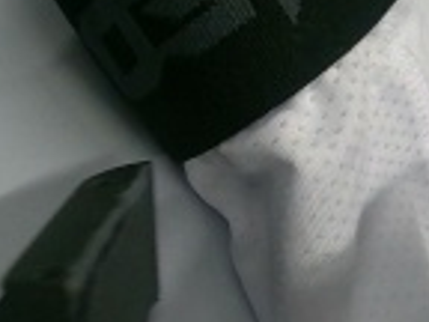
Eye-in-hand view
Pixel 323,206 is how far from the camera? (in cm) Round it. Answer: Estimated at 10 centimetres.
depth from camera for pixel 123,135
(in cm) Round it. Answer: It's 12 centimetres away.
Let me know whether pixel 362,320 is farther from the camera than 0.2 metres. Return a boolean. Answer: false
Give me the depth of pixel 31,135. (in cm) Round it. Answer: Roughly 11 centimetres.
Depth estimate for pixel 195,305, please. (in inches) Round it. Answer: That's 4 inches.
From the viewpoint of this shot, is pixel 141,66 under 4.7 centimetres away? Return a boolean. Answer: false
